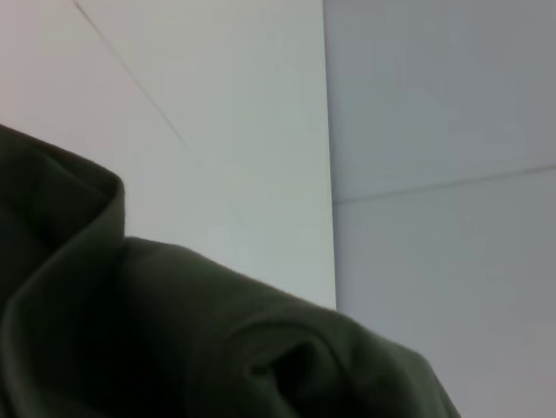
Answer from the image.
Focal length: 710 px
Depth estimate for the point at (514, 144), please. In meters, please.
Depth: 0.866 meters.
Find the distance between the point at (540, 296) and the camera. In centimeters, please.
Somewhere near 78.1 centimeters.
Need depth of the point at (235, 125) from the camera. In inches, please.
Maybe 22.1 inches.
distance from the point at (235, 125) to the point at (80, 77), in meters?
Just about 0.230 meters.
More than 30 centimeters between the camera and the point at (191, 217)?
yes
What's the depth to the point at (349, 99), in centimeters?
97.1 centimeters, roughly.
